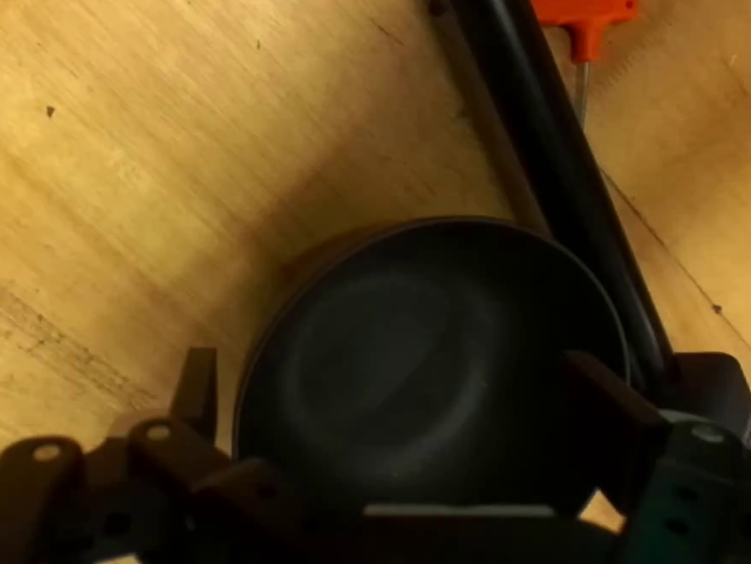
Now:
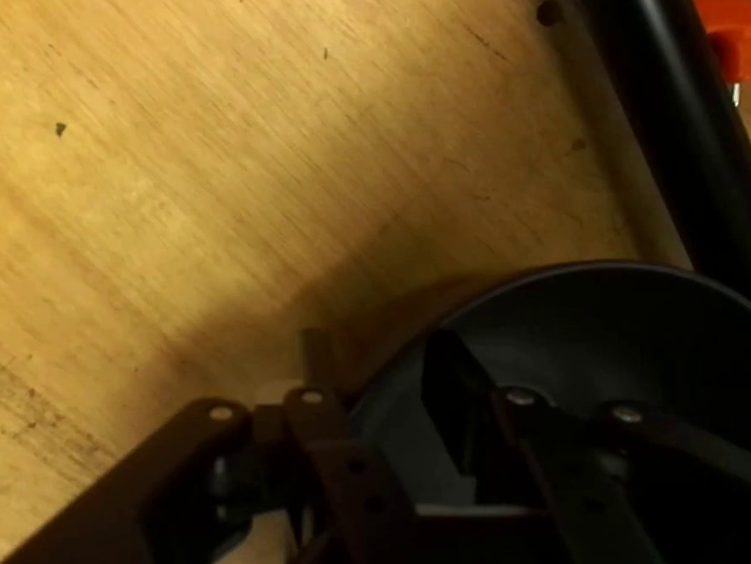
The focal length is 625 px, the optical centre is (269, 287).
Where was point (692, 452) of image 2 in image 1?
on the gripper
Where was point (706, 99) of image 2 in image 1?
[543, 83]
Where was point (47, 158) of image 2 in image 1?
[41, 135]
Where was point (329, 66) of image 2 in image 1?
[261, 54]
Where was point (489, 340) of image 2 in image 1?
[388, 269]
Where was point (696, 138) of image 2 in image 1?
[537, 113]
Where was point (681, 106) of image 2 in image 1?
[525, 89]
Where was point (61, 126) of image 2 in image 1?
[51, 109]
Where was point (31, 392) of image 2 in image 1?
[39, 317]
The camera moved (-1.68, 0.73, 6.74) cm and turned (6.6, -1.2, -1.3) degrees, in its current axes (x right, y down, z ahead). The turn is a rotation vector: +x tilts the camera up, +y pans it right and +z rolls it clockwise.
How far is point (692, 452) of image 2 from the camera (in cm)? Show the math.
In image 1: it moves with the camera, so can't triangulate
Depth by eye ≈ 10.8 cm
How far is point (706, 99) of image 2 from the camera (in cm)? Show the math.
In image 1: (543, 83)
Lens distortion: small
Without the rotation = (543, 83) rotated by (-6.6, 1.2, 1.3) degrees = (554, 165)
Disparity in x = 554 - 706 = -152 px
Pixels from centre = 554 - 269 = 285 px
Depth = (focal length · move right - pixels from centre · move ahead) / disparity = (625 · (-1.68) - 285 · 6.74) / (-152) = (-1050 - 1920.9) / (-152) = -2970.9 / (-152) = 19.5 cm
